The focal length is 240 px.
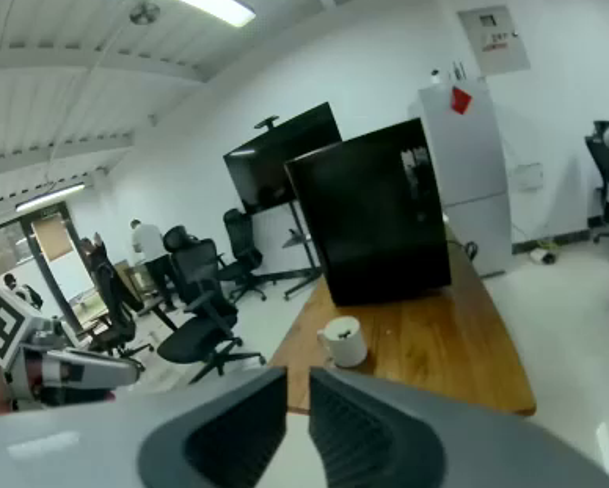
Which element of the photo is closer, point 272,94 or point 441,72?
point 441,72

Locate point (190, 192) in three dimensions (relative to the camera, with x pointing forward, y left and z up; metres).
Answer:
(3.117, 1.602, 0.749)

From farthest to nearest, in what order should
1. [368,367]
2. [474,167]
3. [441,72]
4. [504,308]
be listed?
[441,72], [474,167], [504,308], [368,367]

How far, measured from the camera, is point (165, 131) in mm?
2970

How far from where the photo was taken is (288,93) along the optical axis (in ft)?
7.22

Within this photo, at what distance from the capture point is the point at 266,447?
0.283ft

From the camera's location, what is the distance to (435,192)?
0.56m

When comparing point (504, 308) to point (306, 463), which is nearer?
point (306, 463)

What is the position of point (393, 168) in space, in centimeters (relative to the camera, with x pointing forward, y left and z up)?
(57.0, -22.4, 19.1)

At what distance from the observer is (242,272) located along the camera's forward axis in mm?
2756

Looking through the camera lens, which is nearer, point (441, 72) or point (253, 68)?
point (441, 72)

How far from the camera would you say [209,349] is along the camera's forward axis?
4.593 ft

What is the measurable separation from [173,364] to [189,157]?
258.3cm

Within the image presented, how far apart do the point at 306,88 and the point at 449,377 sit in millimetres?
2498

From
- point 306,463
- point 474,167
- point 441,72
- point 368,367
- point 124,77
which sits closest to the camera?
point 306,463

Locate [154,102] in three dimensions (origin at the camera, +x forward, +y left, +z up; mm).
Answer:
(2671, 2035, 1983)

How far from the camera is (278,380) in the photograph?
95 mm

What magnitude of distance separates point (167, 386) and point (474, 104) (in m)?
3.25

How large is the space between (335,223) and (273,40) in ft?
8.31

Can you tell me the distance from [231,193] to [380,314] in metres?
2.62

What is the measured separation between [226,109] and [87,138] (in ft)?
7.69

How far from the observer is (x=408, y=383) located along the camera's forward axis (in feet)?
1.34

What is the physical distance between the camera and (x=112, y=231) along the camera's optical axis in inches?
161.74
